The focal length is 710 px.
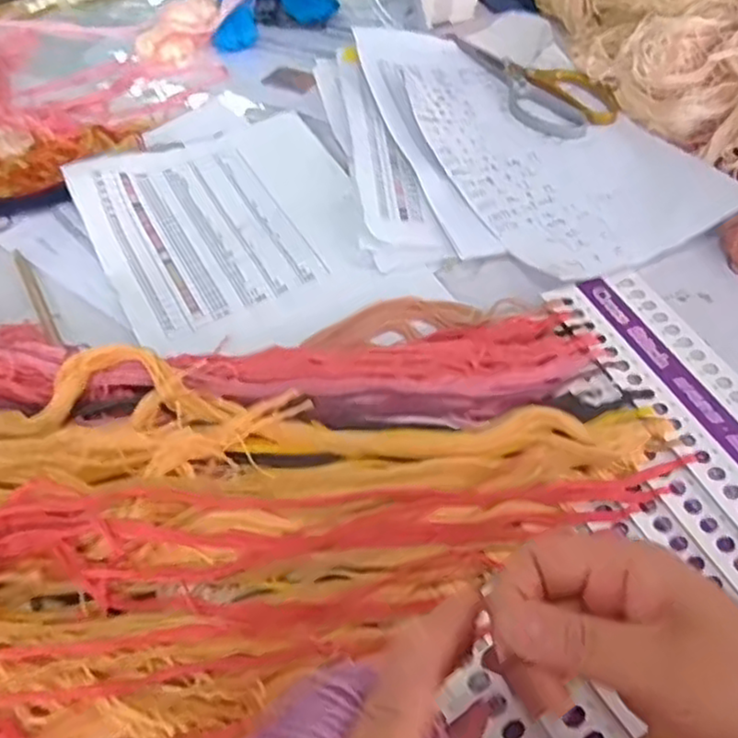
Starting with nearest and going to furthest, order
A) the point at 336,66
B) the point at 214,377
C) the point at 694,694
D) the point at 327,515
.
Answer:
the point at 694,694 < the point at 327,515 < the point at 214,377 < the point at 336,66

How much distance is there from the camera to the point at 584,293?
1.641ft

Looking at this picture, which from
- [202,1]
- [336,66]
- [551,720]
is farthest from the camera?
[202,1]

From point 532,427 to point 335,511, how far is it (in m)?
0.13

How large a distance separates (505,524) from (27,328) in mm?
349

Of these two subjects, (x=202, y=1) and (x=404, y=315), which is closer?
(x=404, y=315)

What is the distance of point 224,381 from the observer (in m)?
0.46

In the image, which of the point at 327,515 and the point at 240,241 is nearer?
the point at 327,515

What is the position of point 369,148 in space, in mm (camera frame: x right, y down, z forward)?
(2, -191, 613)

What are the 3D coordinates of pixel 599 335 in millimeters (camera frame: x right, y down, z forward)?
(160, -24, 475)

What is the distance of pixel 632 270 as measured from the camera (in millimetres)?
516

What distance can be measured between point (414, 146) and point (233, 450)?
33.1cm

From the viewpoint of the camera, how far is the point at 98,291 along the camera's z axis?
1.809 ft

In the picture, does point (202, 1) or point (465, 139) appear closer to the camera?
point (465, 139)

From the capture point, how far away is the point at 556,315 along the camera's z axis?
0.49 metres

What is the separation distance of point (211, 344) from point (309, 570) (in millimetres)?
199

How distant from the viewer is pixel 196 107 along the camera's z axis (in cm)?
69.8

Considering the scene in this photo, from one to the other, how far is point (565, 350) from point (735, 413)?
11.7cm

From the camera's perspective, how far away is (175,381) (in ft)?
1.48

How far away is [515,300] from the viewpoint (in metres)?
0.50

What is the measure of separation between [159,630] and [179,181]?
39.4 cm

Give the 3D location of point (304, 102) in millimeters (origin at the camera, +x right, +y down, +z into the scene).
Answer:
(-60, -259, 693)

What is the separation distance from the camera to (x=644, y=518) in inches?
15.31
